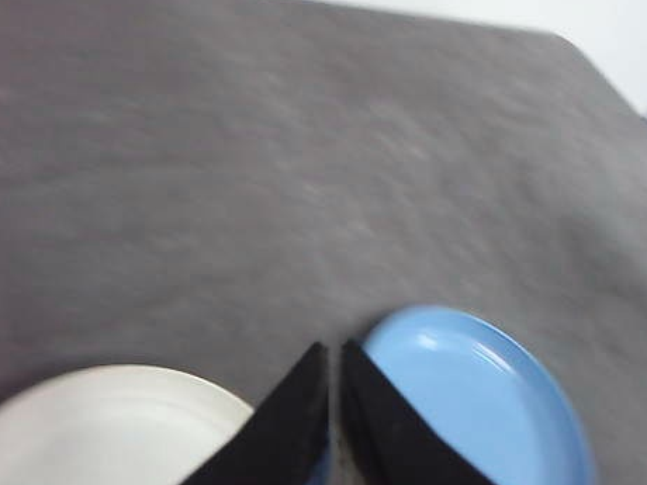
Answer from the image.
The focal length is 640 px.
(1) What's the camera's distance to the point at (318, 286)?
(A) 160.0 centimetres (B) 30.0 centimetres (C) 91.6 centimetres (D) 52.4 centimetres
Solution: (D)
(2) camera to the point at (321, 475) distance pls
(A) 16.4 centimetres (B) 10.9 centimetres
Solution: (B)
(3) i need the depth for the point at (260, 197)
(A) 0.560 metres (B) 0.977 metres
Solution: (A)
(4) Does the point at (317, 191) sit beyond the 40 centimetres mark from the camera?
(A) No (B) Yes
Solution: (B)
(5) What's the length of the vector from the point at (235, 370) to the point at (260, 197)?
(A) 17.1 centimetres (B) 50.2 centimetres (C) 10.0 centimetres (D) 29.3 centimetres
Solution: (A)
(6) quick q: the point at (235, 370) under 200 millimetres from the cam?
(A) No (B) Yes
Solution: (A)
